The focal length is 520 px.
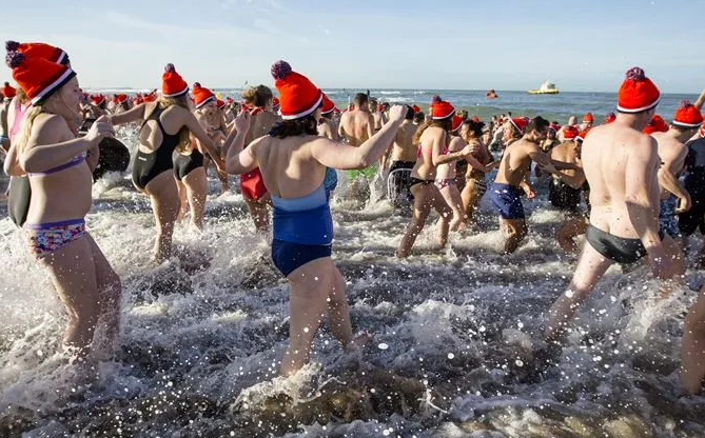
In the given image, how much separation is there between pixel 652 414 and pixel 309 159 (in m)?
2.65

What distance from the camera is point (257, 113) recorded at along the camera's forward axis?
6075mm

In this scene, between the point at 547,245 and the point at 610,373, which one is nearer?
the point at 610,373

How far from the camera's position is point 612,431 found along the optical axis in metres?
3.07

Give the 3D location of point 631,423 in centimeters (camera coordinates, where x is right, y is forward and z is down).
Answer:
(169, 314, 125)

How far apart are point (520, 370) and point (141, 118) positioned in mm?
4798

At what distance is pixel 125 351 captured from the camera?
388 centimetres

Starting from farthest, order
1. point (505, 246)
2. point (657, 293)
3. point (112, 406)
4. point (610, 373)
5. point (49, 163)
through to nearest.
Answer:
point (505, 246), point (657, 293), point (610, 373), point (112, 406), point (49, 163)

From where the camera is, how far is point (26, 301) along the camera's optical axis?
164 inches

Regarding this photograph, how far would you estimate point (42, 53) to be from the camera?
114 inches

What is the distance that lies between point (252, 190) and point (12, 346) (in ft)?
10.4

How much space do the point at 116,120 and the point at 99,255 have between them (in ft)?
7.29

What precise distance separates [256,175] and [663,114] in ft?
138

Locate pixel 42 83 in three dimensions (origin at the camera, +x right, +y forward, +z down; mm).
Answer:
(-1653, 2774, -717)

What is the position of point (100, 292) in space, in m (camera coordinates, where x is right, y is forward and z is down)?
(-1.60, 3.21, 0.47)

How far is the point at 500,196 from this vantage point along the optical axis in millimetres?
6492

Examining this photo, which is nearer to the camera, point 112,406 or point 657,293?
point 112,406

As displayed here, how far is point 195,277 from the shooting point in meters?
5.60

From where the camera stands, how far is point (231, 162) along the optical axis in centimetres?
325

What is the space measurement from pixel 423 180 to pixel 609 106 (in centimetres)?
5641

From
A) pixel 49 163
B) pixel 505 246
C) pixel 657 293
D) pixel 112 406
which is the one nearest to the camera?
pixel 49 163

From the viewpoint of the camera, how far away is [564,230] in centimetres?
626

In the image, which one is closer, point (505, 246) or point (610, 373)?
point (610, 373)
